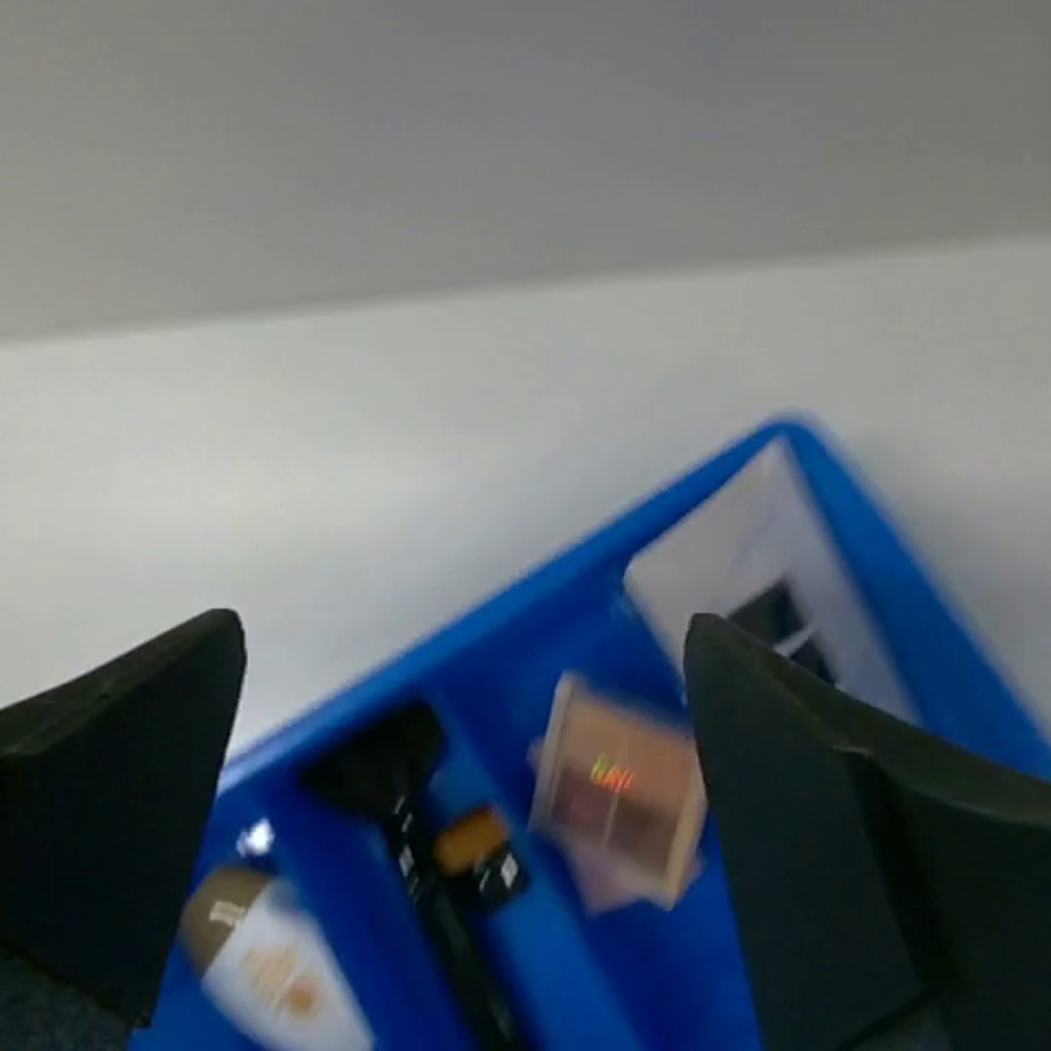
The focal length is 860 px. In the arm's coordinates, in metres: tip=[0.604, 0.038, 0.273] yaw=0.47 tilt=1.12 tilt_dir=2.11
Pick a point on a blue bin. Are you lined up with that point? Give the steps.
Blue bin: at (642, 975)
Where the gripper would land if lowered straight down: (550, 686)
Error right in the image ≈ 0.031 m
Error up in the image ≈ -0.115 m
Image right, in the arm's axes = (cos(yaw), sin(yaw)) = (cos(0.47), sin(0.47)) = (0.892, 0.453)
Image up, in the arm's axes = (-sin(yaw), cos(yaw)) = (-0.453, 0.892)
Move = error right × image right + error up × image up = 0.031 × (0.892, 0.453) + (-0.115) × (-0.453, 0.892) = (0.080, -0.089) m
Goal = tip + move = (0.604, 0.038) + (0.080, -0.089) = (0.684, -0.051) m
Length of the move = √(0.080² + (-0.089)²) = 0.120 m
Lined up (within 0.02 m)? 0.120 ≥ 0.02, so no
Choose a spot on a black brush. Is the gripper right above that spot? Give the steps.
Black brush: at (375, 776)
Where the gripper would land if lowered straight down: (550, 686)
Error right in the image ≈ -0.073 m
Error up in the image ≈ -0.035 m
Image right, in the arm's axes = (cos(yaw), sin(yaw)) = (cos(0.47), sin(0.47)) = (0.892, 0.453)
Image up, in the arm's axes = (-sin(yaw), cos(yaw)) = (-0.453, 0.892)
Move = error right × image right + error up × image up = -0.073 × (0.892, 0.453) + (-0.035) × (-0.453, 0.892) = (-0.049, -0.064) m
Goal = tip + move = (0.604, 0.038) + (-0.049, -0.064) = (0.555, -0.026) m
Length of the move = √((-0.049)² + (-0.064)²) = 0.081 m
Lined up (within 0.02 m)? 0.081 ≥ 0.02, so no
